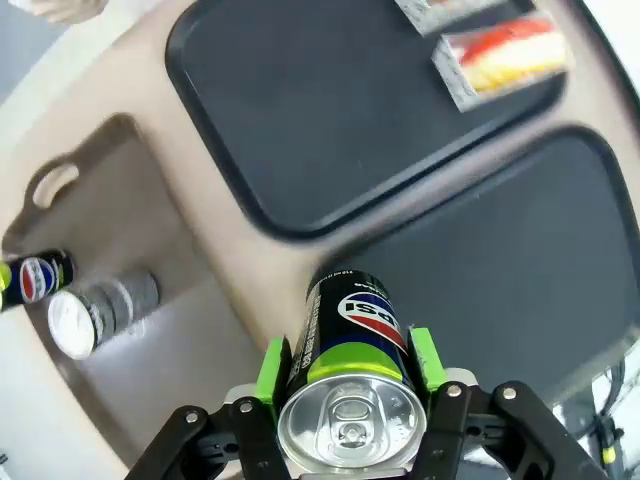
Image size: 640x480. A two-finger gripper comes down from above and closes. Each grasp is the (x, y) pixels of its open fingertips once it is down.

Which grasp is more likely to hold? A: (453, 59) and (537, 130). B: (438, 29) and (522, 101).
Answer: B

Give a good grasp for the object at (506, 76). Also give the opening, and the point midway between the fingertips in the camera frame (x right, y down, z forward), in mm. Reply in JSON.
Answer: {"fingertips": [[493, 20], [525, 98]], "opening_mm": 69, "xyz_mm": [149, -146, 230]}

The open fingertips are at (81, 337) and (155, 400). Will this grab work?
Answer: No

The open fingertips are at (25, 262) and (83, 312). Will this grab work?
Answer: No

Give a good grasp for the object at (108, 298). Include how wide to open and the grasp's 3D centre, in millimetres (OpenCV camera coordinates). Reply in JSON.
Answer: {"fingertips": [[72, 274], [112, 354]], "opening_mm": 76, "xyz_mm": [-192, 59, 259]}

